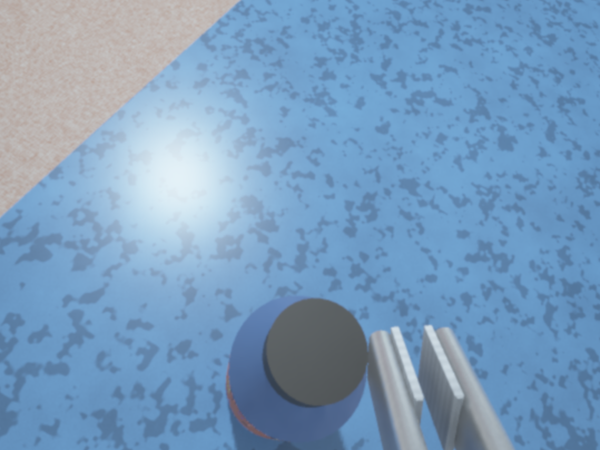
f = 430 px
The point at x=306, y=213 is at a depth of 26.0 cm.
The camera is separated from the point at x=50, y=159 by 91.2 cm.
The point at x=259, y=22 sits 32.3 cm from the camera.
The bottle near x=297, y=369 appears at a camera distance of 12.1 cm.
